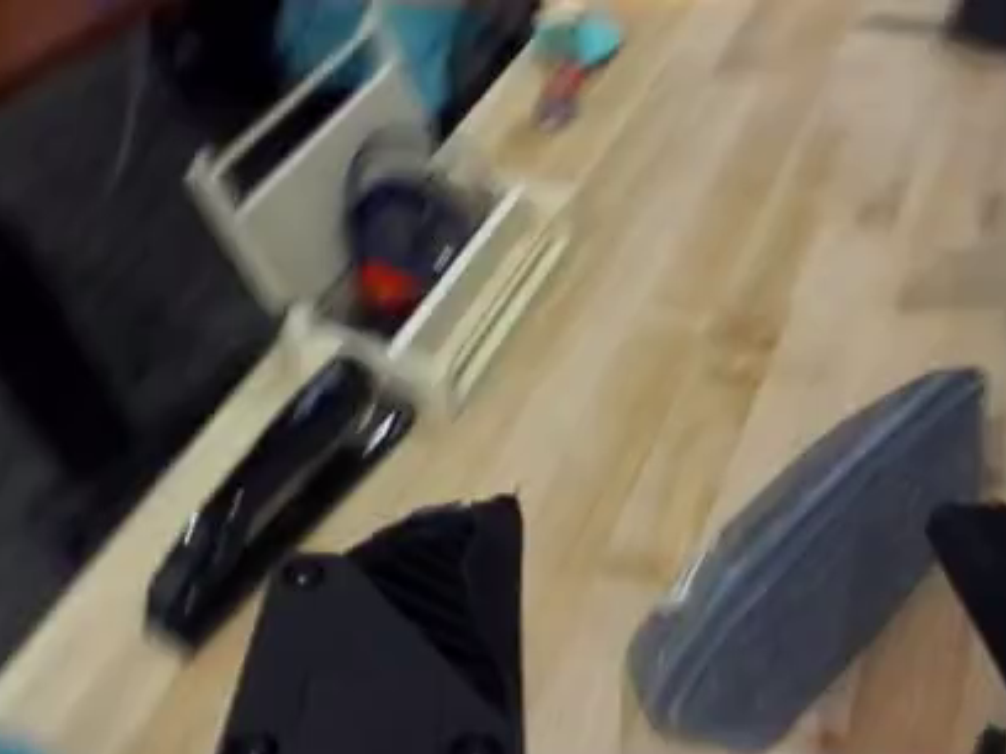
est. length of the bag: 9 inches
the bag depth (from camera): 15 inches
